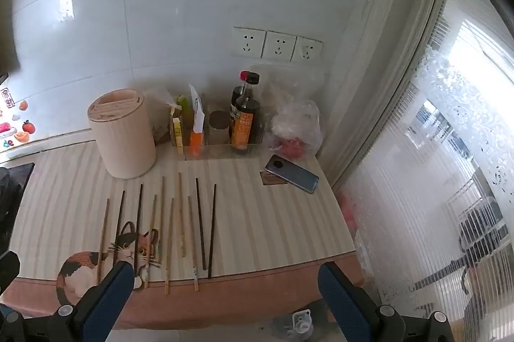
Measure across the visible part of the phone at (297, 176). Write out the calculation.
True size: about 15.4 cm
Endpoints: (268, 161), (316, 186)
Size in the image = sqrt((316 - 268)^2 + (186 - 161)^2) = 54 px
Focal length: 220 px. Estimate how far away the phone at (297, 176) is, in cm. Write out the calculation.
Distance = focal length * true size / size in the image = 220 * 15.4 / 54 = 62.7 cm
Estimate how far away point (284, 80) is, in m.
0.552
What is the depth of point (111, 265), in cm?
40.3
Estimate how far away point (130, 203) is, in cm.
49.4
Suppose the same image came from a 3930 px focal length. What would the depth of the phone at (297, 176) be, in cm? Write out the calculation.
Distance = focal length * true size / size in the image = 3930 * 15.4 / 54 = 1120.8 cm
